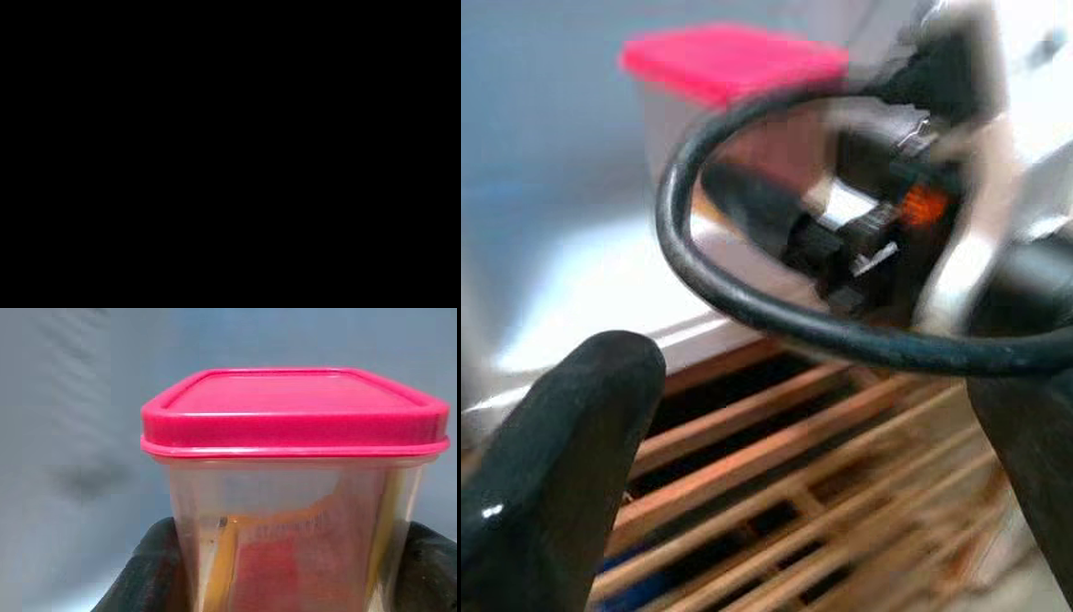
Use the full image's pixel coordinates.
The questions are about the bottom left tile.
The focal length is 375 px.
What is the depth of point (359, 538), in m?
0.077
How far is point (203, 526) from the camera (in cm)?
7.5
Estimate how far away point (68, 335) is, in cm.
21.5
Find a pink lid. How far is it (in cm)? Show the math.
Pixel: (296, 408)
Edge pixels: (141, 415), (448, 411)
Size in pixels = sqrt((448 - 141)^2 + (415 - 411)^2) = 307 px
Physical size: about 5.6 cm
Depth = focal length * physical size / size in pixels = 375 * 5.6 / 307 = 6.8 cm
